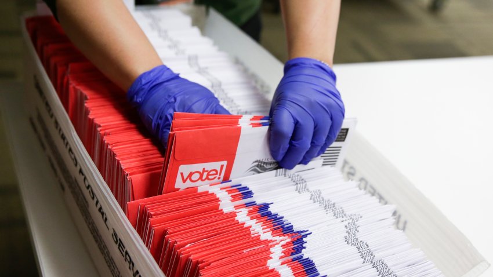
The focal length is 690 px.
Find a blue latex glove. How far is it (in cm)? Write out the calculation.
Position in the image: (304, 112)
Edge pixels: (291, 168), (315, 60)
Apparent span = √((315 − 291)² + (168 − 60)²) = 111 px
True span ≈ 14.0 cm
Depth = focal length × true span ÷ apparent span = 690 × 14.0 ÷ 111 = 87.0 cm
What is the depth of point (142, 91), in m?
0.883
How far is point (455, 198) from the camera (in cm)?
100.8
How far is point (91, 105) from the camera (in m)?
0.902
